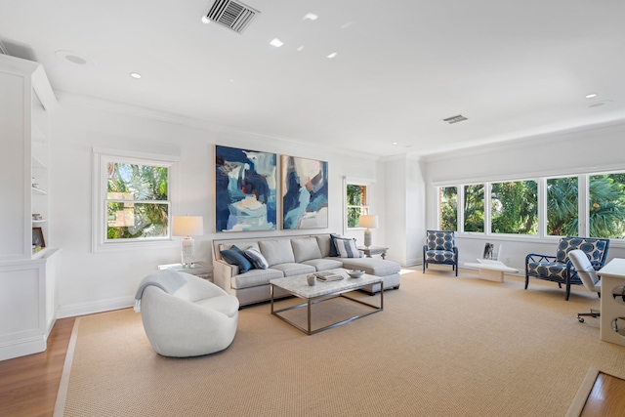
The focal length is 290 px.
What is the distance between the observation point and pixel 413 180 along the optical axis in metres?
7.15

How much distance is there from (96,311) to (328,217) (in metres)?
4.22

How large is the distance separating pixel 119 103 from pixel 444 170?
675cm

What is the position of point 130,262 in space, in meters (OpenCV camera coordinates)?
(-2.54, 0.75, 3.99)

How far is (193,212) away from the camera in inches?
177

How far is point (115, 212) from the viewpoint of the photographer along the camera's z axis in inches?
156

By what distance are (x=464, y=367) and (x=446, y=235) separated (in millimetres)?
4357

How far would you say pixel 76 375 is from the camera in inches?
91.5

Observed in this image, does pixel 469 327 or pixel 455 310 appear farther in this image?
pixel 455 310

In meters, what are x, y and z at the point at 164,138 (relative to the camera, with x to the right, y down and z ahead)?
(-2.21, -1.05, 4.26)

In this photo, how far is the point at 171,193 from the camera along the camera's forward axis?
4301 mm

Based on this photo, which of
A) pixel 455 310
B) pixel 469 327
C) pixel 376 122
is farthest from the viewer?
pixel 376 122

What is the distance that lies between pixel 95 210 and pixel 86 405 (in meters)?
2.57

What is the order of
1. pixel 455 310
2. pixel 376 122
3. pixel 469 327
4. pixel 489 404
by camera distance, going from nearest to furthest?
pixel 489 404, pixel 469 327, pixel 455 310, pixel 376 122

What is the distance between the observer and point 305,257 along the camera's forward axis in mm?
5195

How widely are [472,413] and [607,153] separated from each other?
18.0 ft

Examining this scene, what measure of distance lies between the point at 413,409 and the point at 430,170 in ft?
21.1

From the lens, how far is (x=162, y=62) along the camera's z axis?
2.81 metres

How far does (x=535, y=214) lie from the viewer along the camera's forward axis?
5.81 meters

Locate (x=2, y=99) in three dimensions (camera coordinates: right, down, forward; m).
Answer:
(-2.83, -1.00, 2.61)

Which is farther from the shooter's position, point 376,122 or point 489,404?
point 376,122

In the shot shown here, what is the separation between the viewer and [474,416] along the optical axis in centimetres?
185
